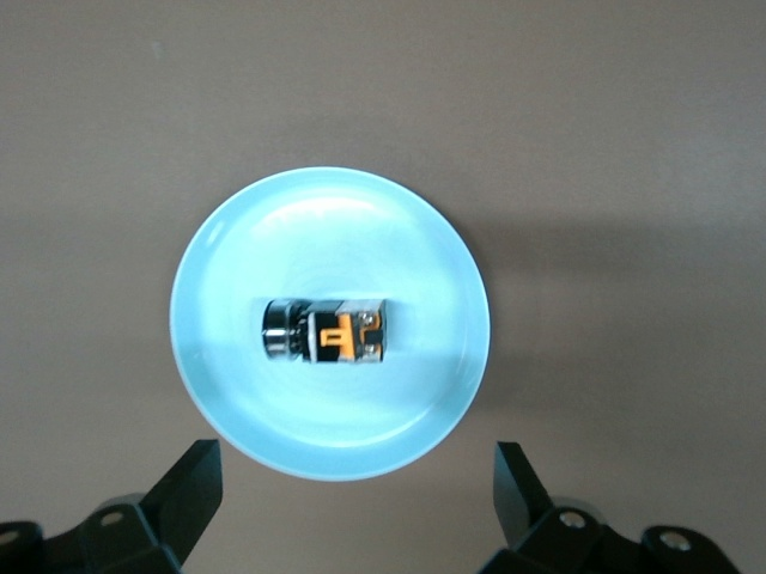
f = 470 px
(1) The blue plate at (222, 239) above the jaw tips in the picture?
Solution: Yes.
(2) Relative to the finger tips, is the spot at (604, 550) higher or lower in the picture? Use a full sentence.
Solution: In the picture, the spot at (604, 550) appears lower than the finger tips.
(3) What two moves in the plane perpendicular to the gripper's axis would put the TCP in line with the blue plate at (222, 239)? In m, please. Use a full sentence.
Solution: The in-plane displacement from the gripper axis to the blue plate at (222, 239) amounts to 0.085 m left and 0.083 m up.
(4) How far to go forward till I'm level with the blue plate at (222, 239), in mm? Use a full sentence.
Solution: Counting only the direction the gripper points, the blue plate at (222, 239) is ahead of the jaw tips by 110 mm.
